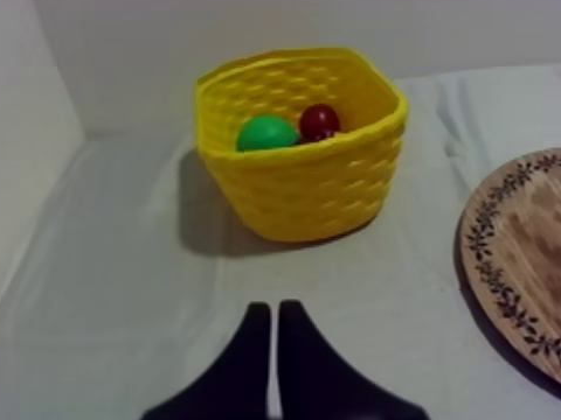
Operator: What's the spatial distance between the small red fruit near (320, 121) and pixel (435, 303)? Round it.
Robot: 27 cm
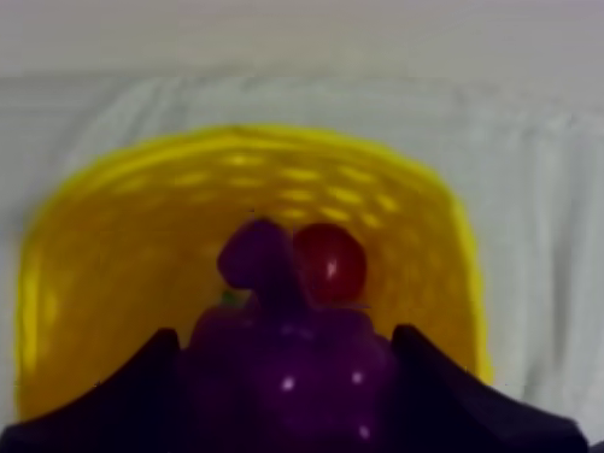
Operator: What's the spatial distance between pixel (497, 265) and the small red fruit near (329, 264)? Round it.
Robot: 13 cm
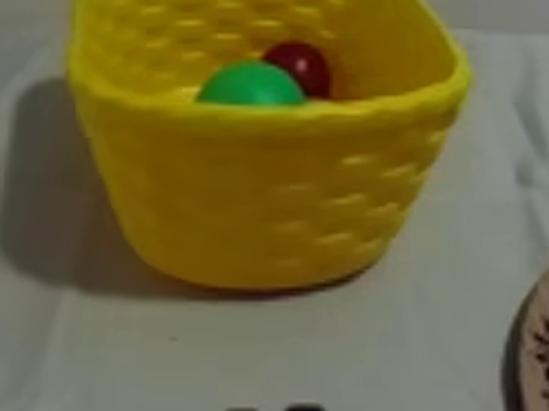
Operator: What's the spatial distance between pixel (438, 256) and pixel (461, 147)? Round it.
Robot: 11 cm
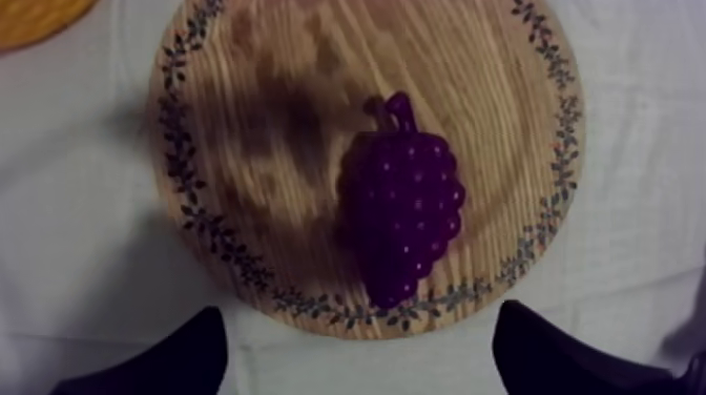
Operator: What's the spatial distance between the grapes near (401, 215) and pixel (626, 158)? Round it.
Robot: 22 cm
